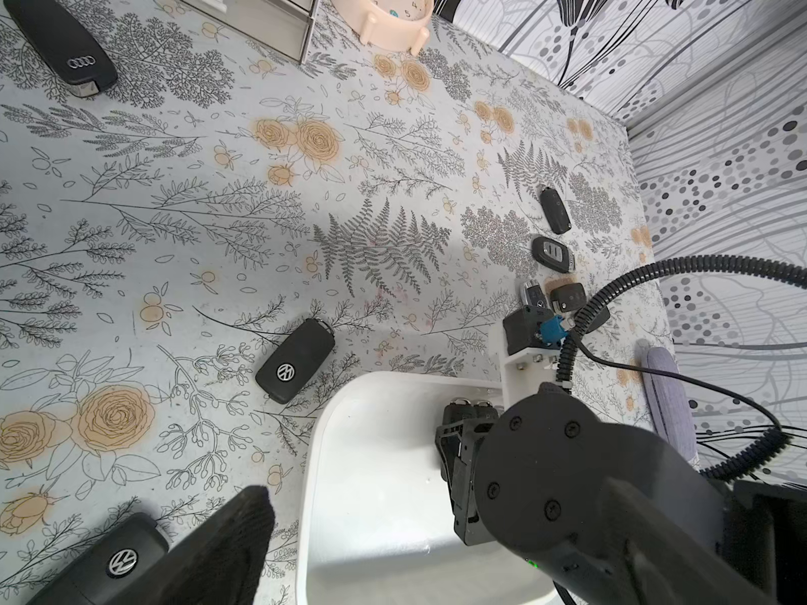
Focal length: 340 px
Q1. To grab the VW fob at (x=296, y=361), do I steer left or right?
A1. left

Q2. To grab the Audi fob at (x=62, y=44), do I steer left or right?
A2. left

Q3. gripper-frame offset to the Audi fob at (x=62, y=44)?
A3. left 249 mm; up 131 mm; forward 218 mm

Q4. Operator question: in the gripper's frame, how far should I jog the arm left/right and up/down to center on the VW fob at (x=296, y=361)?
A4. left 104 mm; down 70 mm

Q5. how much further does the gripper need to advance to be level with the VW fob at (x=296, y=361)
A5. 157 mm

